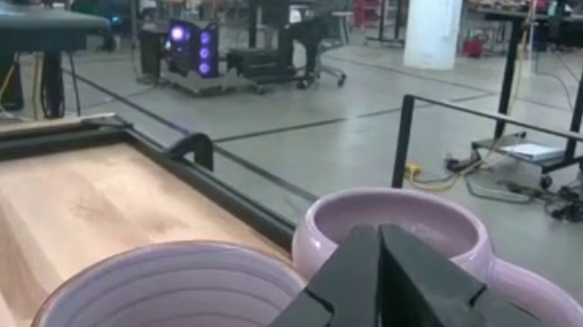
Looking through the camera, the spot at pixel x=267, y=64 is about 5.047 meters away.
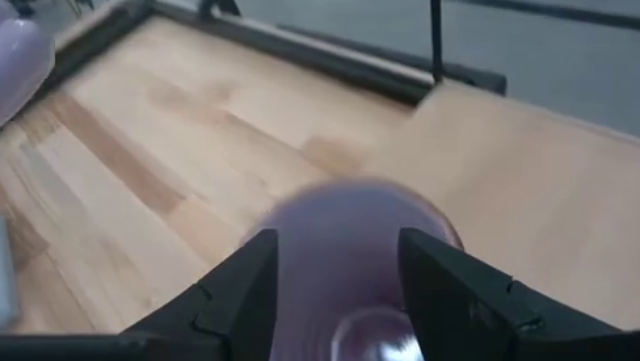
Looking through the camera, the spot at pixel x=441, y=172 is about 0.291 meters away.
